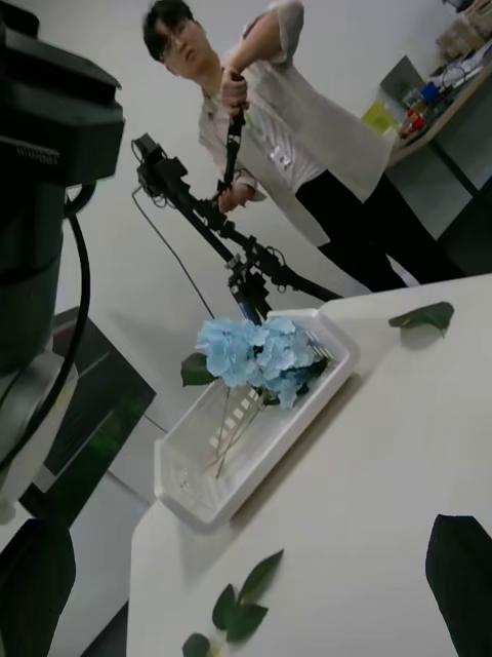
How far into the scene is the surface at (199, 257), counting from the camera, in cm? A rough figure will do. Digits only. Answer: 226
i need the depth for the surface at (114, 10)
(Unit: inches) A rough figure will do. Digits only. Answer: 83
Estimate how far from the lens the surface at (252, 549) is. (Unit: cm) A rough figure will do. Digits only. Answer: 51
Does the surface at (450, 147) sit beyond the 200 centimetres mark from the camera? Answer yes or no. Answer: yes
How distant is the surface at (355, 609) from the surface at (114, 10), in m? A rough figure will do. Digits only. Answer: 2.71
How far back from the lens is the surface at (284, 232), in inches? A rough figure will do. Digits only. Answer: 93
